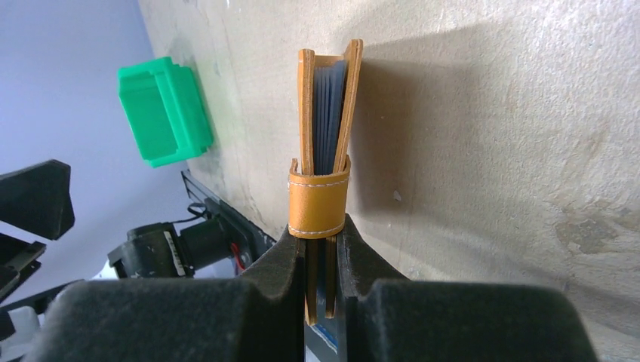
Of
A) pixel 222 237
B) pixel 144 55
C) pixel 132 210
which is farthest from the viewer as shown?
pixel 132 210

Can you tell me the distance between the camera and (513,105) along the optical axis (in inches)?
4.18

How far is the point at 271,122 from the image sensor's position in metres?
0.264

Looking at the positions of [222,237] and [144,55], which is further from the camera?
[144,55]

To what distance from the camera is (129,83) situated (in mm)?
429

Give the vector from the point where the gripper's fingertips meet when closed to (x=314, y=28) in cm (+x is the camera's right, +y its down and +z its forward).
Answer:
(-0.5, -10.2, 3.0)

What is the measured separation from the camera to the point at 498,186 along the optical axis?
0.120 meters

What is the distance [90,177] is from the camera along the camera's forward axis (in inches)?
24.70

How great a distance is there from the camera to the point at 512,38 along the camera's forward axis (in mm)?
100

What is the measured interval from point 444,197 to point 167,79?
1.175 feet

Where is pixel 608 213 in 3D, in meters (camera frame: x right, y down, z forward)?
(0.082, 0.008, 0.094)

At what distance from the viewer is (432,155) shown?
0.460 feet

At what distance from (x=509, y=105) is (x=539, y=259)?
56mm

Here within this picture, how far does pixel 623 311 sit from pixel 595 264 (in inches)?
0.62

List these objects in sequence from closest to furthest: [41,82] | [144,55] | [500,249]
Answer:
1. [500,249]
2. [41,82]
3. [144,55]

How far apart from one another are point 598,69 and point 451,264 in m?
0.095

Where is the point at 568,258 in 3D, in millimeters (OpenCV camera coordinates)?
(80, 24, 107)

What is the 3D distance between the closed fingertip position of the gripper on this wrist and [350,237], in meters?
0.042

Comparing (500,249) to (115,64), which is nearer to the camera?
(500,249)

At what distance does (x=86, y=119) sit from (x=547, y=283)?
2.408ft

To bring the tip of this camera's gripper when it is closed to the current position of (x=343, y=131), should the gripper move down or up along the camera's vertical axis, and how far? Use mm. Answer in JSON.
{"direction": "up", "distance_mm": 32}

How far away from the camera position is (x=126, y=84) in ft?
1.410

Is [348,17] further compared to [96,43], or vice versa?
[96,43]

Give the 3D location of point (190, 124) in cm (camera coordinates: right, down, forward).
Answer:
(-16.5, -7.5, 39.8)

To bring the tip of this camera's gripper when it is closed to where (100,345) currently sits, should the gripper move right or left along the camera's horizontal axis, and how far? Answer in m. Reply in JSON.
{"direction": "left", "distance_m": 0.019}

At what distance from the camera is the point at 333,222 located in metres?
0.111

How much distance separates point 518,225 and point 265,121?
0.209 meters
